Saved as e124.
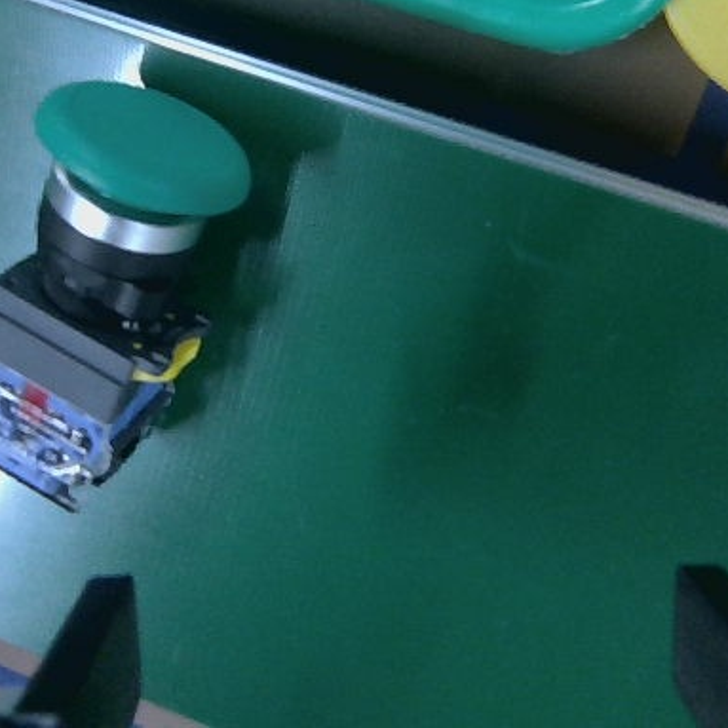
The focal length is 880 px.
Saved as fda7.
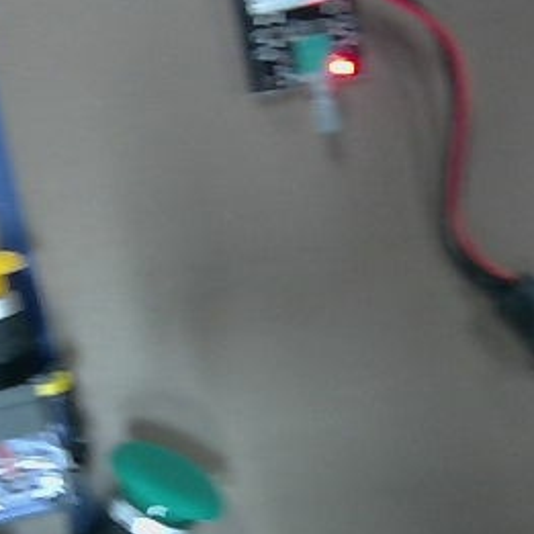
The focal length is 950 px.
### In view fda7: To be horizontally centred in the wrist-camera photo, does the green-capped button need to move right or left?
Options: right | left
right

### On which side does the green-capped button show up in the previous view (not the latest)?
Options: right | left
left

